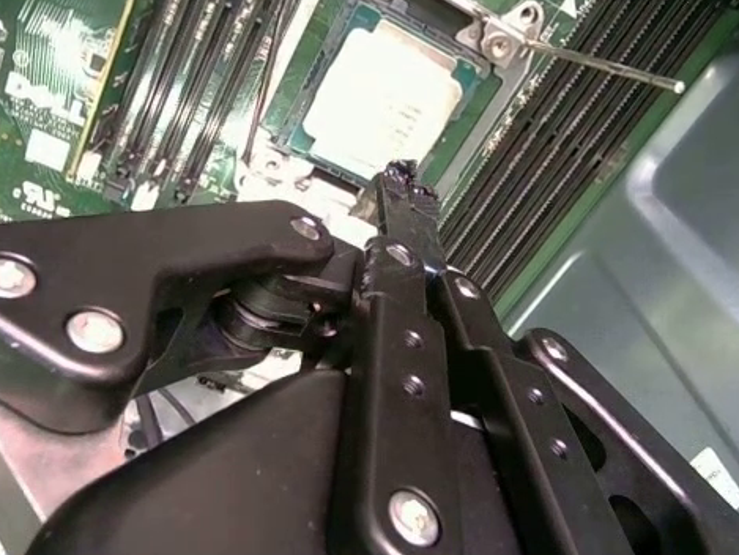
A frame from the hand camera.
**Determine the distance from pixel x=399, y=456 to the cpu located at x=378, y=104. (Unit: cm)**
Approx. 14.9 cm.

**Give me the depth of pixel x=148, y=133. (Unit: cm)**
Approx. 20.5 cm.

**Distance between pixel x=561, y=226 and pixel x=293, y=301 please
(Unit: cm)**
Approx. 15.4 cm.

**Pixel x=399, y=456 is less than 4 cm from camera, true? Reply YES or NO.**
NO.

**For my depth test, please say which of pixel x=664, y=469 and the cpu located at x=378, y=104 is the farther object.**
The cpu located at x=378, y=104.

**Estimate the camera's range to pixel x=519, y=439. (Unit: cm)**
Approx. 8.6 cm.

